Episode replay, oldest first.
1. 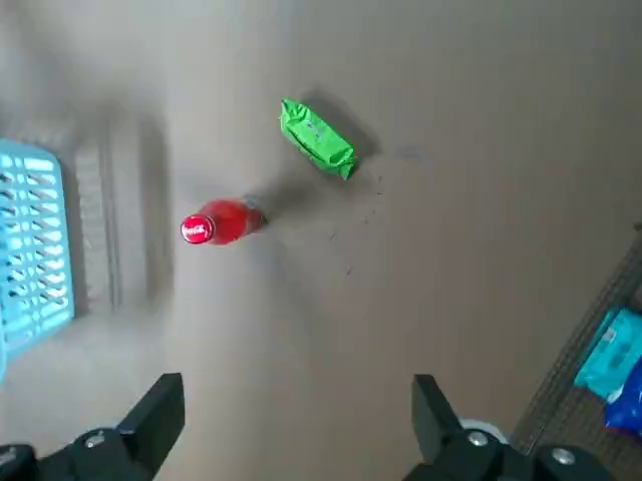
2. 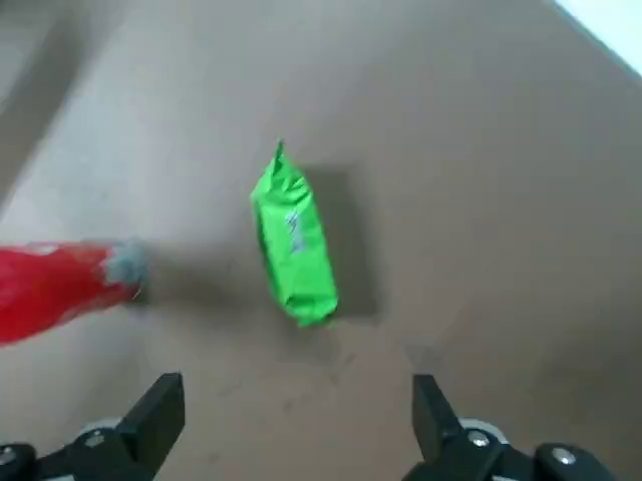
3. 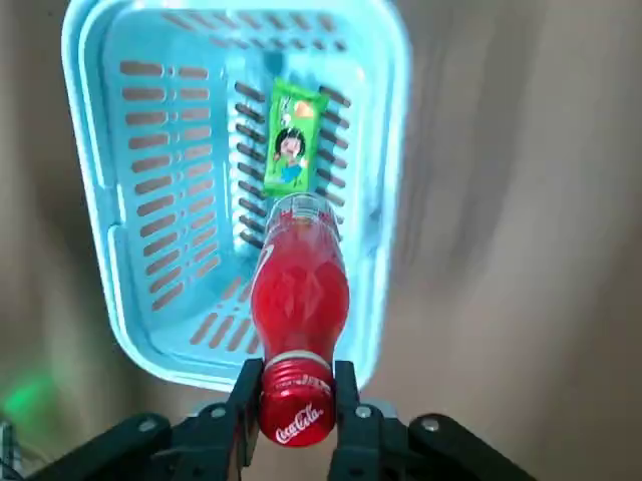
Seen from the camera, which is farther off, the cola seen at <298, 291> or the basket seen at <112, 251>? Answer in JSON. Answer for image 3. {"result": "basket"}
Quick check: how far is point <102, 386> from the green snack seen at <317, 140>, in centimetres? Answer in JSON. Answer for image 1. {"result_cm": 49.3}
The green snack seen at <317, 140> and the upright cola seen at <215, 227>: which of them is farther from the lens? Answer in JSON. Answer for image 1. {"result": "green snack"}
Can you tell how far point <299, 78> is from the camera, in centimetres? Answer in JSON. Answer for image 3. {"result_cm": 40.7}
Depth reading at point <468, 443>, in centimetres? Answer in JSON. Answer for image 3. {"result_cm": 9.4}
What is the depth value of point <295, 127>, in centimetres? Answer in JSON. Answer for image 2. {"result_cm": 29.4}
